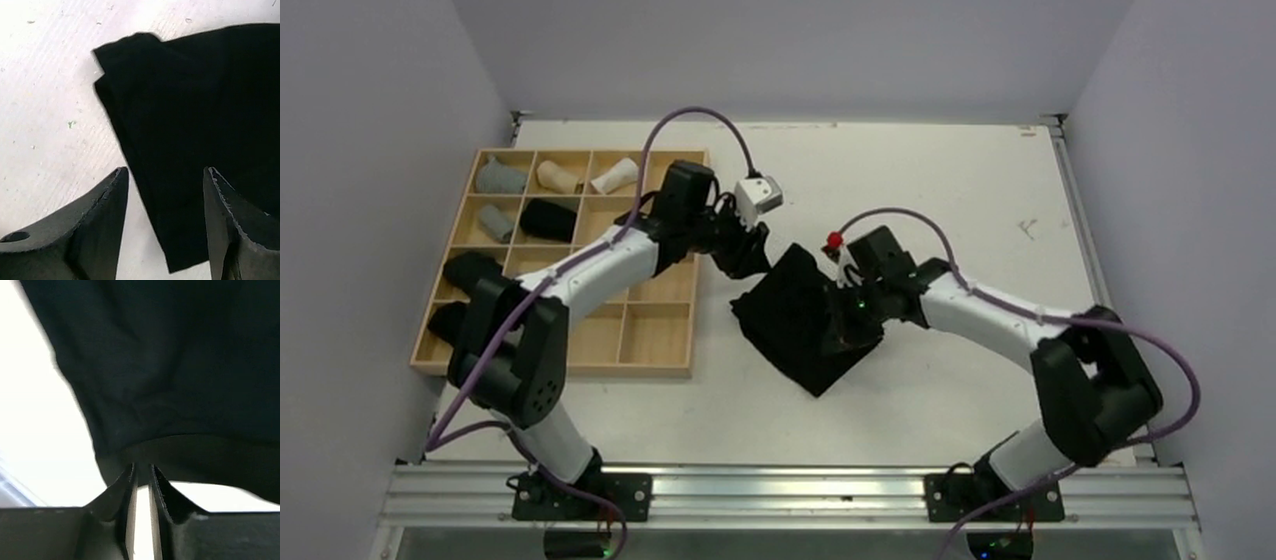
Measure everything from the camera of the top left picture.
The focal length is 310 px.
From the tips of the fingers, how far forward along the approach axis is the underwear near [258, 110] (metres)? 0.095 m
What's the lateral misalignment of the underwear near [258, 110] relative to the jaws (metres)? 0.070 m right
